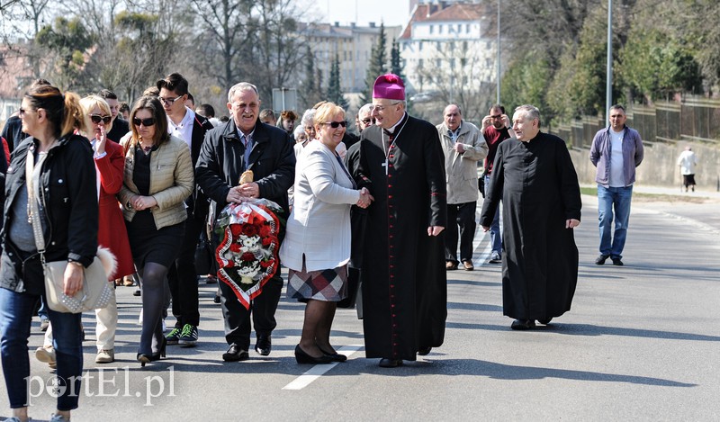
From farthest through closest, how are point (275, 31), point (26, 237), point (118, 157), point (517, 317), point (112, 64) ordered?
point (275, 31) → point (112, 64) → point (517, 317) → point (118, 157) → point (26, 237)

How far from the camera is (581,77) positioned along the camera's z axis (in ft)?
171

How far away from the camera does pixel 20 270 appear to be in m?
6.19

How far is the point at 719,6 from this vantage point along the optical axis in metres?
36.3

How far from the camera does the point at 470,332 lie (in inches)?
391

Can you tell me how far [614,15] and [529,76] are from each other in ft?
51.8

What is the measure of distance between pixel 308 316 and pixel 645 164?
3945cm

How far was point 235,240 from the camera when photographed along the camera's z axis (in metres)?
8.21

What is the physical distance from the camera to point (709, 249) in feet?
62.1

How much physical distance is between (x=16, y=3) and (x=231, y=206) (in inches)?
575

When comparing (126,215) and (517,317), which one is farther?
(517,317)

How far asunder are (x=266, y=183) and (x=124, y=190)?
102 centimetres

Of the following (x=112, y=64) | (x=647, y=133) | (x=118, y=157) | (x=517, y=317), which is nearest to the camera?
(x=118, y=157)

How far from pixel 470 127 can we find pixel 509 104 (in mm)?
64507

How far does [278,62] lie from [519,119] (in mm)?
61293

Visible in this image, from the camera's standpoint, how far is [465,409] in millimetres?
6875

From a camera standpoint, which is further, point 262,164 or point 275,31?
point 275,31

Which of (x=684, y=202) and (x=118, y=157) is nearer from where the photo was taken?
(x=118, y=157)

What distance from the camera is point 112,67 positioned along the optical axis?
38719mm

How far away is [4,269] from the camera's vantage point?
246 inches

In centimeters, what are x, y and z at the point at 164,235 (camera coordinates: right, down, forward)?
(-139, 17, 823)

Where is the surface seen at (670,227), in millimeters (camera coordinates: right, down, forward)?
(6501, 340, 24281)

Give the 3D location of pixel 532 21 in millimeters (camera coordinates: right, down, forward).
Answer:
(8729, -9618, 58656)
